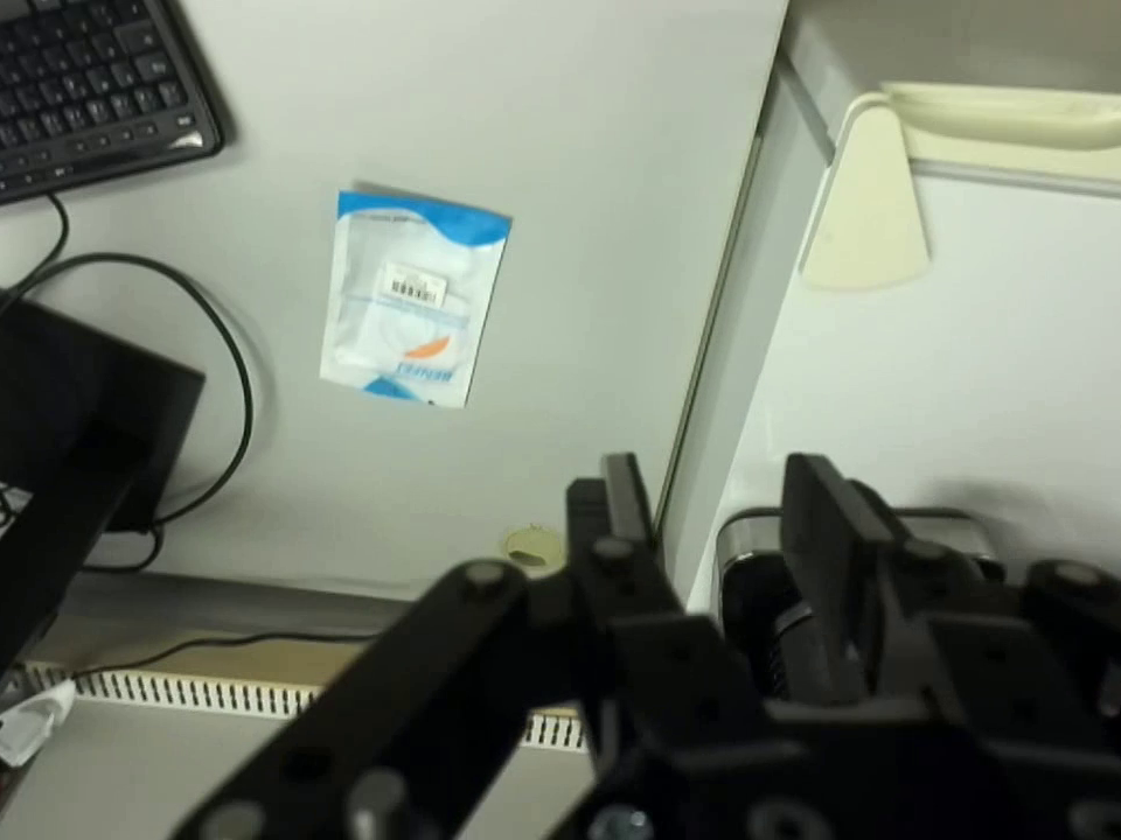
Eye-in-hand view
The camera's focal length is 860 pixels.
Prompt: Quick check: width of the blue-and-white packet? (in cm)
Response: The true width of the blue-and-white packet is 14.1 centimetres.

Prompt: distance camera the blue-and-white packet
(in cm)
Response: From the lens, the blue-and-white packet is about 75.8 centimetres away.

